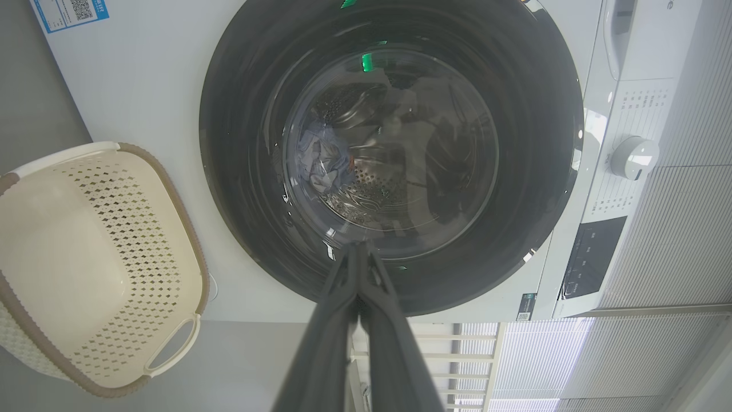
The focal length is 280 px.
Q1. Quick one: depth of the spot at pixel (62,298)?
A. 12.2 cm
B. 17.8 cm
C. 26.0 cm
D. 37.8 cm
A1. D.

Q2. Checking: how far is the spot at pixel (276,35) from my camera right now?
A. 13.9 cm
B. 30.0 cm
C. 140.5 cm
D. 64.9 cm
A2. B.

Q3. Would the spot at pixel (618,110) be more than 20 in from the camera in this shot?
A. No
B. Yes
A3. A.

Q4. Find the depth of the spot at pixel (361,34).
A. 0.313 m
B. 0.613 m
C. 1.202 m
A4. A.

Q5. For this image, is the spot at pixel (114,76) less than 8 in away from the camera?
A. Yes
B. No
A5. B.

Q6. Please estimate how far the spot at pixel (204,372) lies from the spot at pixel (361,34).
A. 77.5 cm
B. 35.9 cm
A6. A.

